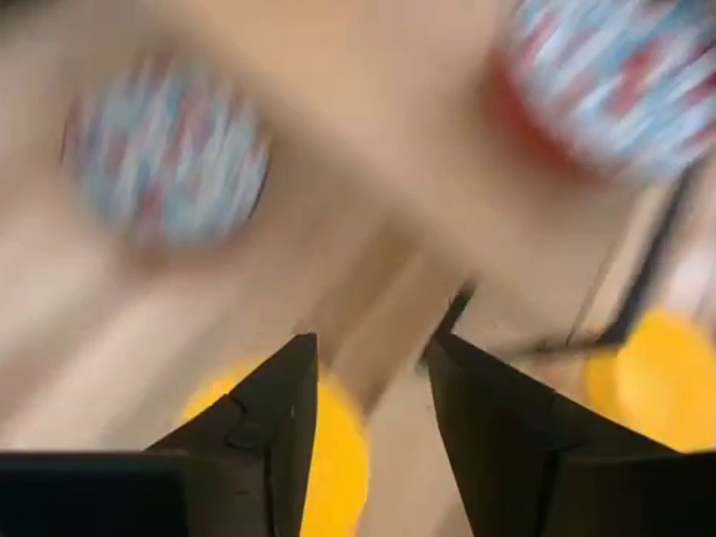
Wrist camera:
need distance the spot at pixel (126, 225) to the spot at pixel (527, 46)
[cm] Number only.
Answer:
25.3
Estimate the camera's range to the spot at pixel (126, 225). [cm] Number only.
Answer:
30.7
Please tell me the depth of the spot at pixel (5, 196) as seen from the camera. [cm] Number only.
Answer:
29.9
I want to know how far the spot at pixel (460, 255) is from the spot at pixel (548, 143). [cm] Number only.
Answer:
6.4
what is distance of the spot at pixel (527, 46) to the camera
[cm] Number only.
Answer:
20.8
camera distance: the spot at pixel (548, 143) less than the spot at pixel (130, 384)?
Answer:
Yes
Now determine: the spot at pixel (460, 255) or the spot at pixel (534, 488), which is farther from the camera?
Answer:
spot at pixel (460, 255)
